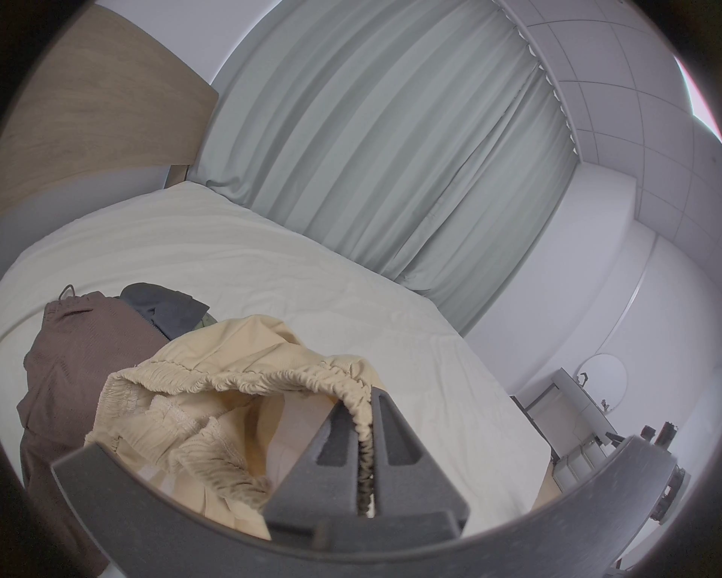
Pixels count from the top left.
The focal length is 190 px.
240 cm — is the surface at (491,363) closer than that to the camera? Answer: yes
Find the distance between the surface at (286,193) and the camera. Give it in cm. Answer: about 98.0 cm
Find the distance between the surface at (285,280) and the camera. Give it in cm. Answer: about 58.4 cm
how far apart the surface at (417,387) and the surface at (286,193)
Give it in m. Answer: about 1.102 m
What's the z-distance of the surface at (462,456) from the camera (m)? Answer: about 0.353 m
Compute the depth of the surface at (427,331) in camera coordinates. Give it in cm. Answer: about 95.1 cm
